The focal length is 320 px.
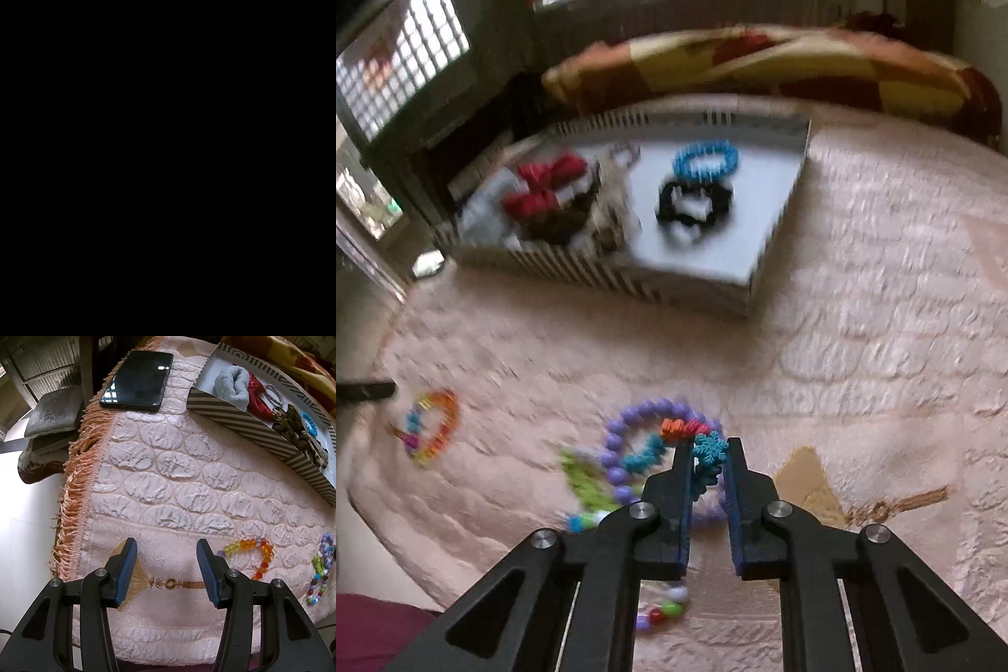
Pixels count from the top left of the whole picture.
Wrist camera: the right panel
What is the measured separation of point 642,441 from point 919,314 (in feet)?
0.591

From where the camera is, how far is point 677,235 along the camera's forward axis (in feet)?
0.716

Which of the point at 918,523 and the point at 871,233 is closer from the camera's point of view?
the point at 918,523

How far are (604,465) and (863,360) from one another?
146mm

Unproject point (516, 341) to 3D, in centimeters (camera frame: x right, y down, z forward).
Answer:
(-11.0, 0.1, 20.6)

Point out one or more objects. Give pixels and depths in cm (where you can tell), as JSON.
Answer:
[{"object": "snowflake bead bracelet", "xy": [699, 446]}, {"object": "black bracelet", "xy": [693, 207]}, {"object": "pink quilted bedspread", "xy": [879, 337], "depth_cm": 15.2}, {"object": "blue bracelet", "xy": [705, 160]}, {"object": "purple bead bracelet", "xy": [630, 423]}]

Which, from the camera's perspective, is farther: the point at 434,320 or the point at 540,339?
the point at 434,320

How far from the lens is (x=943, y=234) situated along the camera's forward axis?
179mm

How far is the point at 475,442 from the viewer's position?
173 millimetres

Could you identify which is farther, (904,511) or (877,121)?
(877,121)

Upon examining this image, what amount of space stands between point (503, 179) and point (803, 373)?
1.047 ft

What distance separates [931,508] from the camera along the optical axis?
0.324ft

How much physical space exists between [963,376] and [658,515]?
18.3 cm

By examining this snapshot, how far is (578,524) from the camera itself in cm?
12.9

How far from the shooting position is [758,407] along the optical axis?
14.9 centimetres

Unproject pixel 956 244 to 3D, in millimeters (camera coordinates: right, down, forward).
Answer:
(225, -83, 172)

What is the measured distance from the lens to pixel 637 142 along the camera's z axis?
0.313 m

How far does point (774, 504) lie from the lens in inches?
2.85
